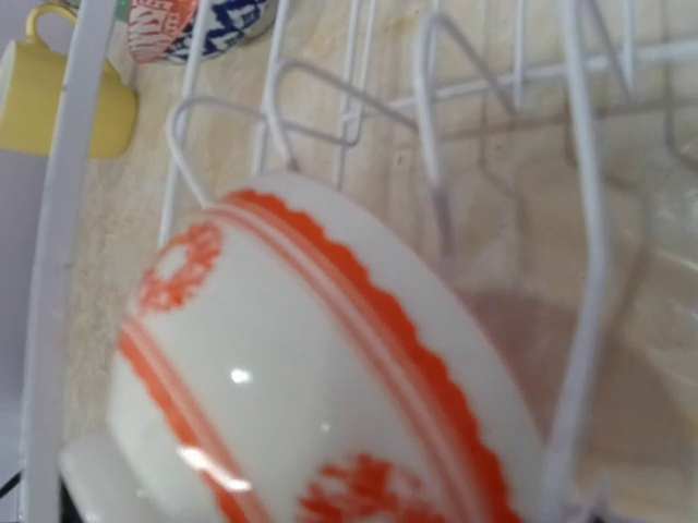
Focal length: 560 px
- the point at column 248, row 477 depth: 8 centimeters.
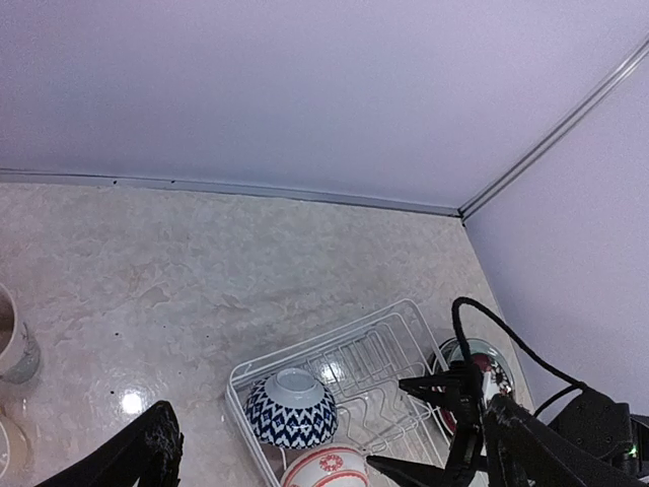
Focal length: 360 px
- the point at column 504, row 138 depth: 73 centimeters.
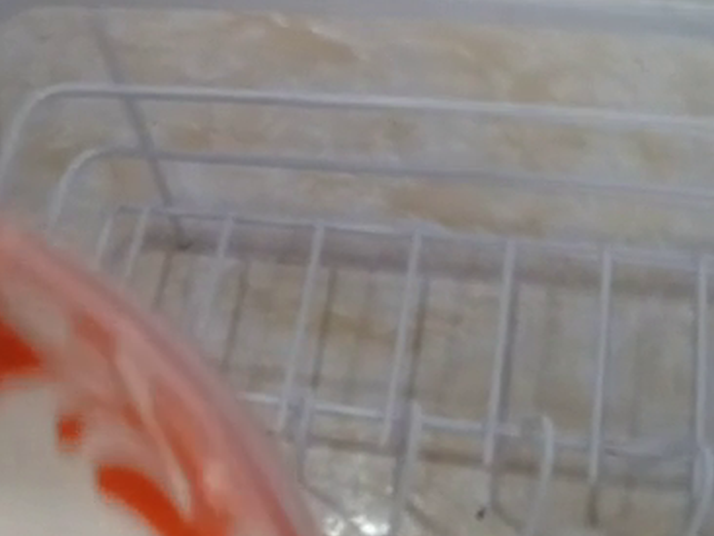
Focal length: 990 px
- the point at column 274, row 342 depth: 33 centimeters.
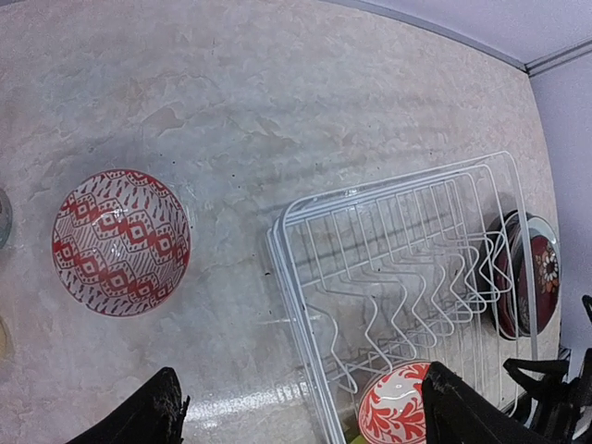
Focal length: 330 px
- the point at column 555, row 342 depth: 56 centimeters.
